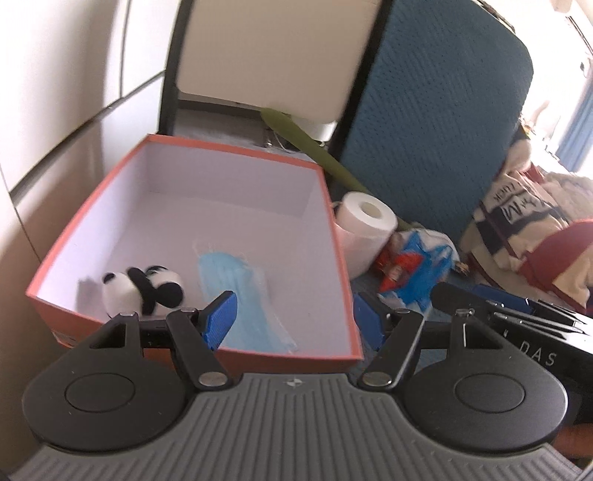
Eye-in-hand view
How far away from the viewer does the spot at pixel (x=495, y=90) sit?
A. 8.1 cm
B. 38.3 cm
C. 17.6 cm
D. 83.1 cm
B. 38.3 cm

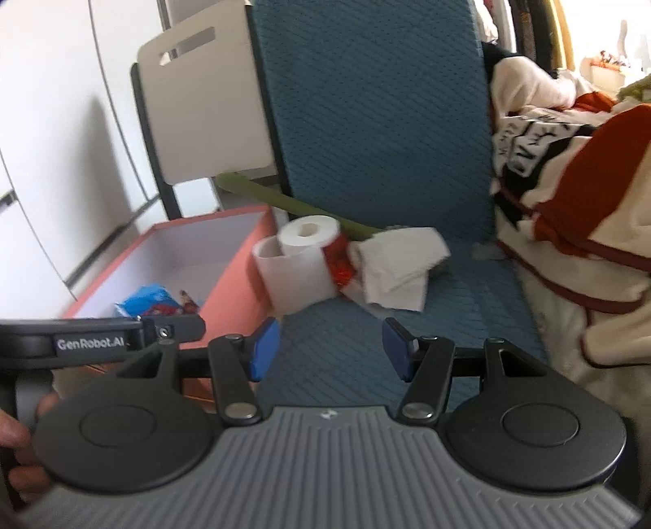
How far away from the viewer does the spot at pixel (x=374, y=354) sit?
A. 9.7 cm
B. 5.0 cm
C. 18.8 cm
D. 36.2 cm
D. 36.2 cm

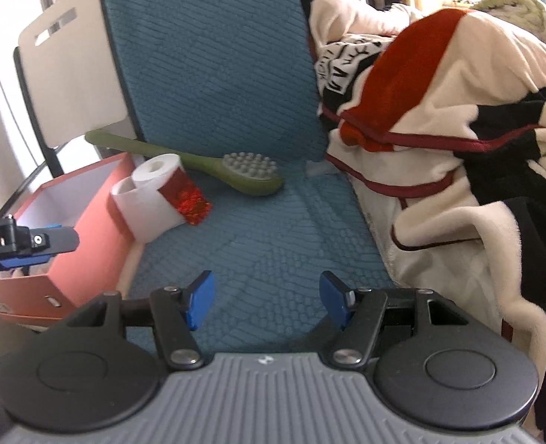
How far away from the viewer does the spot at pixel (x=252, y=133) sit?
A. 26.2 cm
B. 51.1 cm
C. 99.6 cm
B. 51.1 cm

